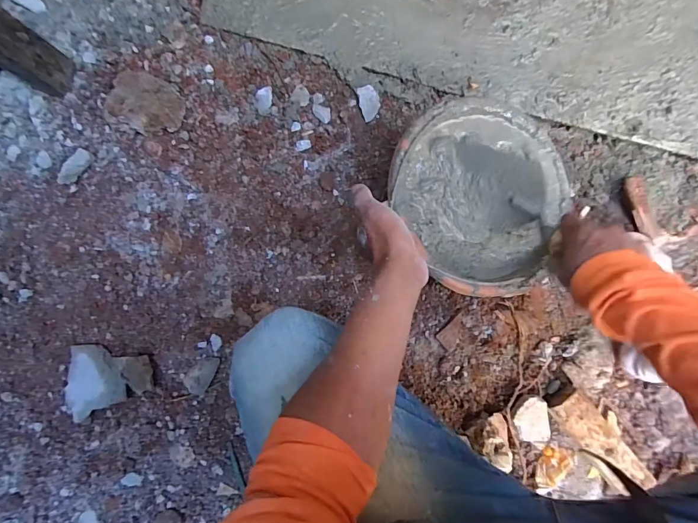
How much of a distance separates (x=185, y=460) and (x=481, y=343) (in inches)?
20.31

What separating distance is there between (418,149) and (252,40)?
34.5 cm

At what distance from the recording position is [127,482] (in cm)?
61.2

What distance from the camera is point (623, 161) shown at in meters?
0.69

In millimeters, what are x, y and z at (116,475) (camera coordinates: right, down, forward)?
(-360, 333, 613)

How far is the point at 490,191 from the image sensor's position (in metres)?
0.51

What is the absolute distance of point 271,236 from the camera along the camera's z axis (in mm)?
641

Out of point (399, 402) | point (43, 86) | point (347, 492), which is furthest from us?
point (43, 86)

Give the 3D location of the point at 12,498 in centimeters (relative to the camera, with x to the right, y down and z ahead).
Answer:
(-50.7, 35.8, 59.7)

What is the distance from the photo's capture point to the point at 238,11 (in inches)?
24.77

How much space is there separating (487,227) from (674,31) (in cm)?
51.9

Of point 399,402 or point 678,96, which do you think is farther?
point 678,96

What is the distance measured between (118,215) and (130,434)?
1.122 ft

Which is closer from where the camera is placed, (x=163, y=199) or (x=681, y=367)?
(x=681, y=367)

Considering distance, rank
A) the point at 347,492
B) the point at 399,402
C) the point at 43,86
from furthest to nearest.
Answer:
the point at 43,86 → the point at 399,402 → the point at 347,492

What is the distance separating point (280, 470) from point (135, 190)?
1.702ft

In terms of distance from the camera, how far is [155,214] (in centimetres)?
62.6

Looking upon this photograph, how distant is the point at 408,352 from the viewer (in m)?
0.66

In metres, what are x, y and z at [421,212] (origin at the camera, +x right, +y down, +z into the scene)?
(0.095, -0.063, 0.515)

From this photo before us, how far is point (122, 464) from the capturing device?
0.61 meters

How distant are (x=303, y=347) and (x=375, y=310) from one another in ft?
0.26

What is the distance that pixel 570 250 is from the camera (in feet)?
1.33
